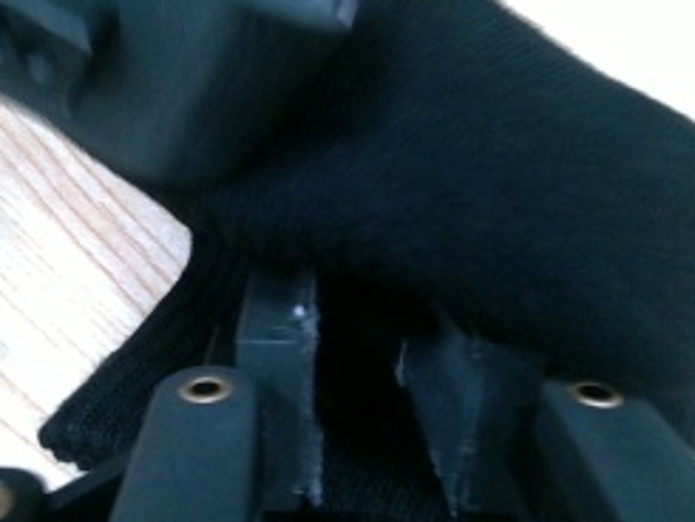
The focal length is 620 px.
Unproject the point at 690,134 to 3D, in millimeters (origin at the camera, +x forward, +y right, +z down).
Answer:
(69, 37, -14)

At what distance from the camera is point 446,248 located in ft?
0.226

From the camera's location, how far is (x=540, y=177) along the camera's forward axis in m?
0.068

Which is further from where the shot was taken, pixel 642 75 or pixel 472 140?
pixel 642 75

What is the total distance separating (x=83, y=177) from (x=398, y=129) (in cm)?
10.4

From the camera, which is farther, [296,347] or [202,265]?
[202,265]

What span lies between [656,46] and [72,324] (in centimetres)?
15.8

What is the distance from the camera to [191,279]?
103 millimetres

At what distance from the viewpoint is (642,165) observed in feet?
0.224

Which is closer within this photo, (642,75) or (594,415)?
(594,415)

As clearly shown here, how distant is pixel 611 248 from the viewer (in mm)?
68

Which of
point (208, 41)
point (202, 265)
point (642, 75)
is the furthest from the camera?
point (642, 75)

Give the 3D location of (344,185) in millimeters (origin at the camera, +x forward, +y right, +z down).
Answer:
(67, 0, -8)

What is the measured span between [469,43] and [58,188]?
111mm

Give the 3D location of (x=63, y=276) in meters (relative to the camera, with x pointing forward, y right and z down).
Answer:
(0.131, -0.062, 0.003)

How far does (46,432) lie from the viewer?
0.094 meters

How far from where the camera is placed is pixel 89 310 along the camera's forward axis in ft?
0.414

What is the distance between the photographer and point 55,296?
12.8 cm

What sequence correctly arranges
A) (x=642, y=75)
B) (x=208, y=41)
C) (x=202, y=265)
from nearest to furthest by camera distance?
1. (x=208, y=41)
2. (x=202, y=265)
3. (x=642, y=75)

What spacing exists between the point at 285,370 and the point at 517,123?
1.49 inches

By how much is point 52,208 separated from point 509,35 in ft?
0.370

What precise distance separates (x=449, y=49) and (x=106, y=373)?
0.228 feet

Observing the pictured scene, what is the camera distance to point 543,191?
0.068 metres
